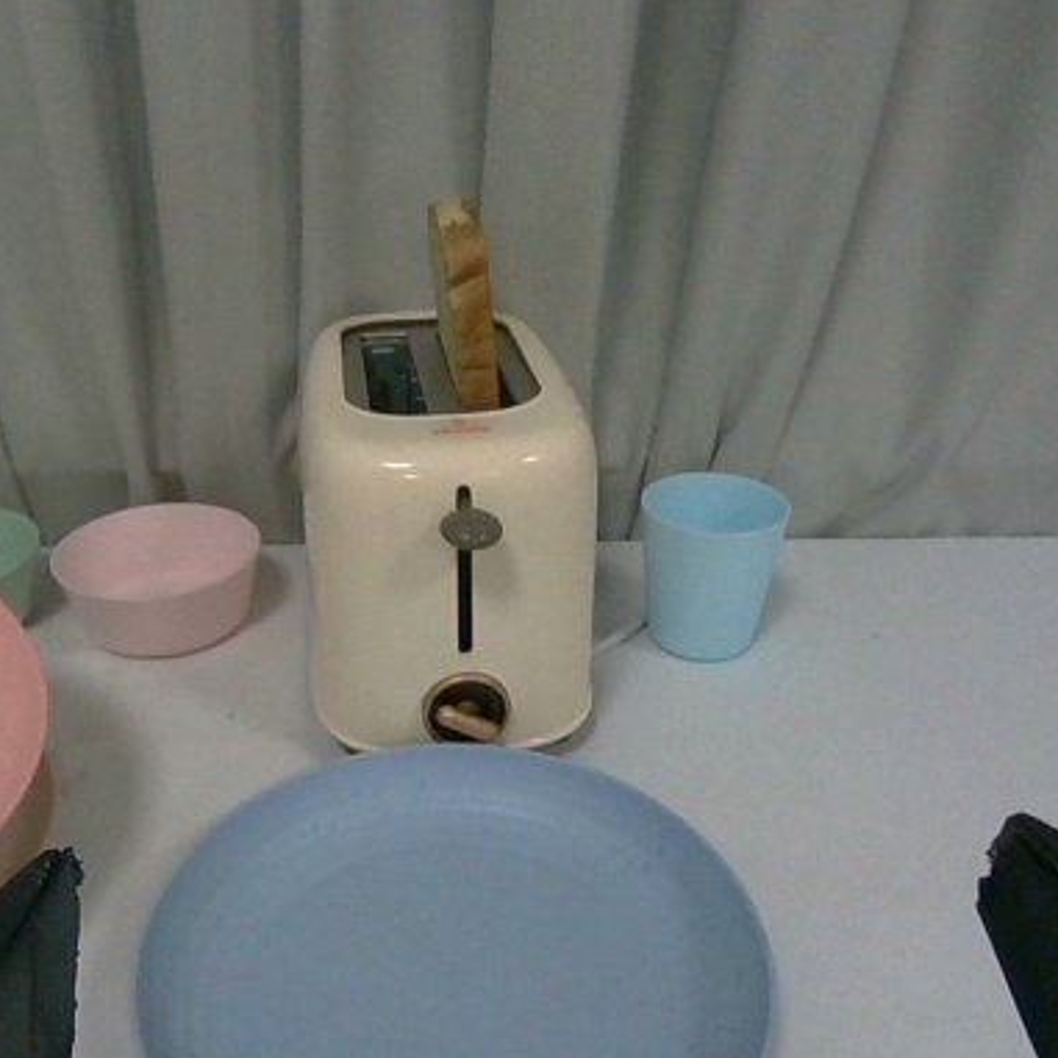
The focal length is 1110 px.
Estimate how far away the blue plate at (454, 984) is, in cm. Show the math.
Physical size ≈ 21.9 cm
Edge pixels: (137, 998), (770, 998)
Apparent size = 770 - 137 = 633 px
Depth = focal length * physical size / apparent size = 1110 * 21.9 / 633 = 38.4 cm
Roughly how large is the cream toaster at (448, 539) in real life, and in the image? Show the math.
Physical size ≈ 18.2 cm
Edge pixels: (448, 367), (448, 740)
Apparent size = 740 - 367 = 373 px
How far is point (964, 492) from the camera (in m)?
0.70
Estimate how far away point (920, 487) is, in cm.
69.6
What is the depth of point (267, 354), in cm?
64.3
